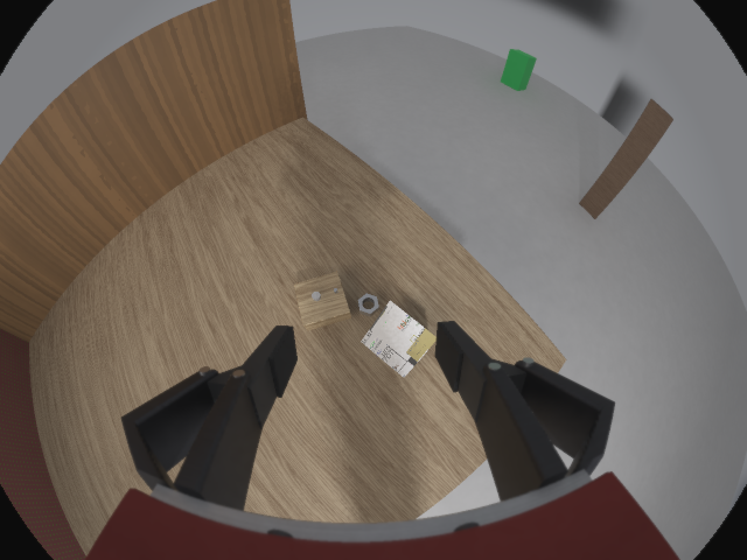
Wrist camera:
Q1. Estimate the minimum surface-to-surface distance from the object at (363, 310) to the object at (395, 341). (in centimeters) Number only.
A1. 1.1

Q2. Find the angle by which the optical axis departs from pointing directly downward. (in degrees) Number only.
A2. 26

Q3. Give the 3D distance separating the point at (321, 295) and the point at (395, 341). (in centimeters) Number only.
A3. 11.1

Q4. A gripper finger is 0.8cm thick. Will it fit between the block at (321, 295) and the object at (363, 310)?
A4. Yes

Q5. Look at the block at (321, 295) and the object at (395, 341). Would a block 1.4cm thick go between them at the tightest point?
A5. Yes

